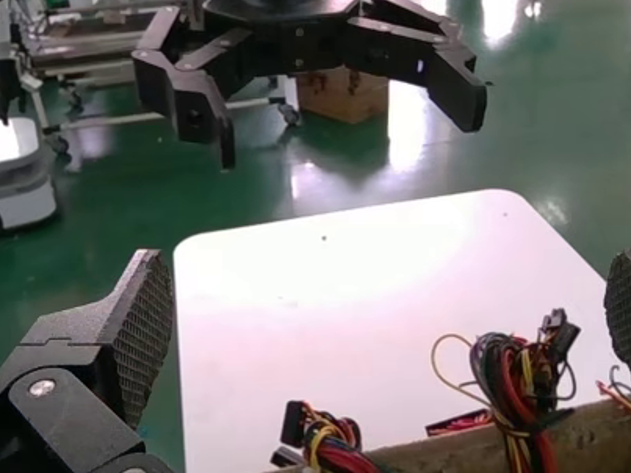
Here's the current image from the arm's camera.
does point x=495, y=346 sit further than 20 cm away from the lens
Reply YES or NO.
YES

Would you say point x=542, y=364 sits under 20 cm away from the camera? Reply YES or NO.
NO

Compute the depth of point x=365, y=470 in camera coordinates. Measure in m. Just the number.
0.358

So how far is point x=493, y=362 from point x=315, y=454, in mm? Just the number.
109

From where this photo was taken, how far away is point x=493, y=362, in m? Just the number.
0.366

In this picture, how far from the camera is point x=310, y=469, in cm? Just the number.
37.5

